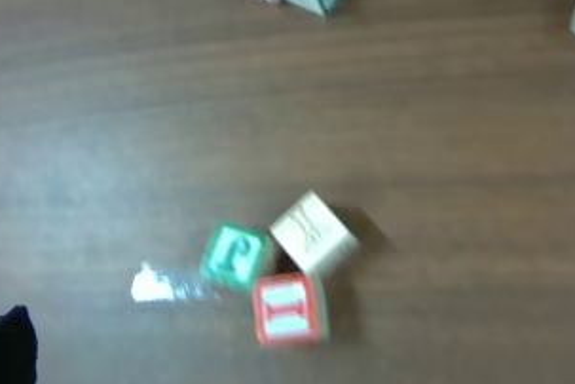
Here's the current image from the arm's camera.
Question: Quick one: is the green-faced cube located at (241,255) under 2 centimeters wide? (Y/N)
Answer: N

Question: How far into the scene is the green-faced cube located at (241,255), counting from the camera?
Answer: 31 centimeters

